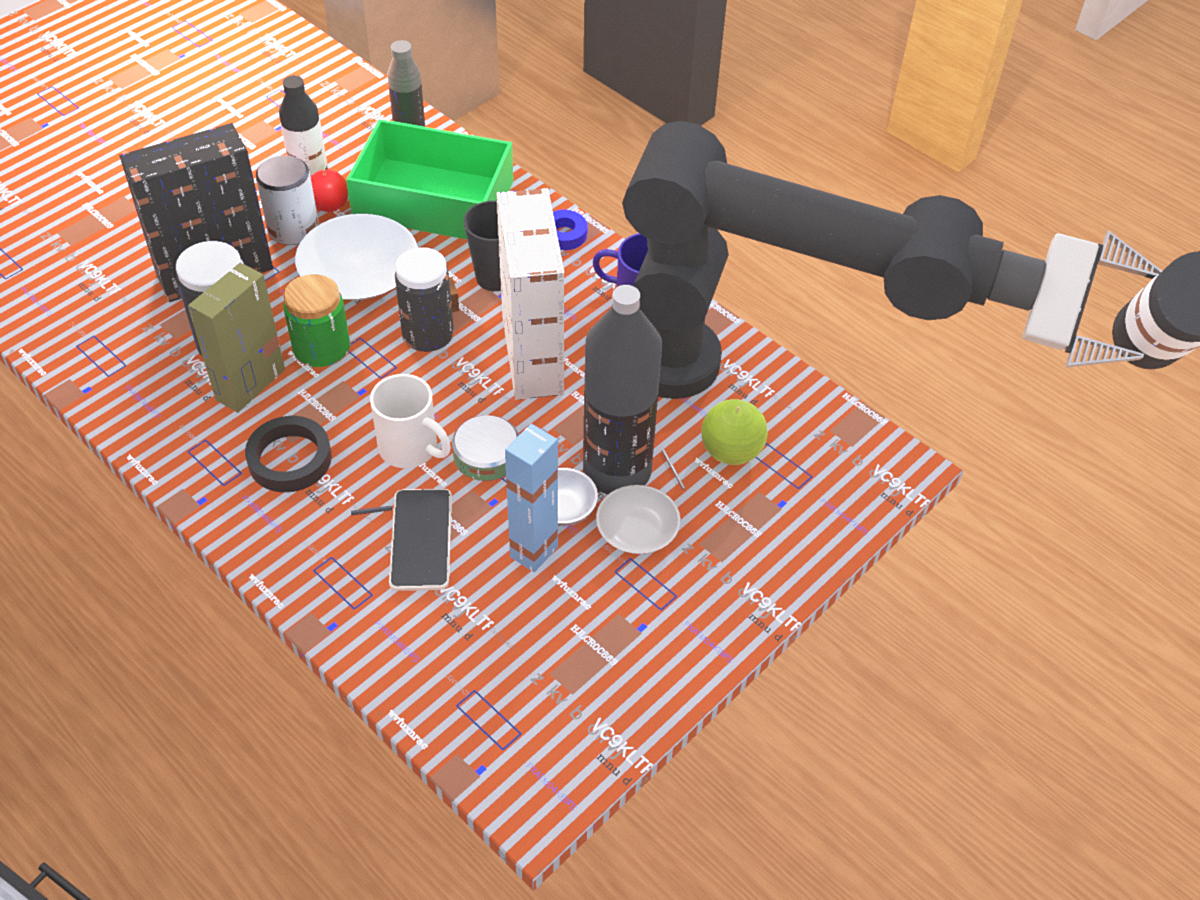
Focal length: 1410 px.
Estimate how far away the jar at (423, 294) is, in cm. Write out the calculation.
Physical span ≈ 14.3 cm
Opposite edges: (418, 248), (430, 351)
Apparent span = sqrt((430 - 418)^2 + (351 - 248)^2) = 104 px
Distance = focal length * physical span / apparent span = 1410 * 14.3 / 104 = 193.9 cm
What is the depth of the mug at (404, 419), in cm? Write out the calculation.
Physical span ≈ 11.6 cm
Opposite edges: (391, 376), (419, 464)
Apparent span = sqrt((419 - 391)^2 + (464 - 376)^2) = 92 px
Distance = focal length * physical span / apparent span = 1410 * 11.6 / 92 = 177.8 cm
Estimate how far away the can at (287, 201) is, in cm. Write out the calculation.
Physical span ≈ 12.4 cm
Opposite edges: (278, 156), (296, 244)
Apparent span = sqrt((296 - 278)^2 + (244 - 156)^2) = 90 px
Distance = focal length * physical span / apparent span = 1410 * 12.4 / 90 = 194.3 cm
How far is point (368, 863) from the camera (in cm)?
237.3
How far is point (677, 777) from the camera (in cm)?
248.3
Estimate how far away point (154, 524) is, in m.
2.795
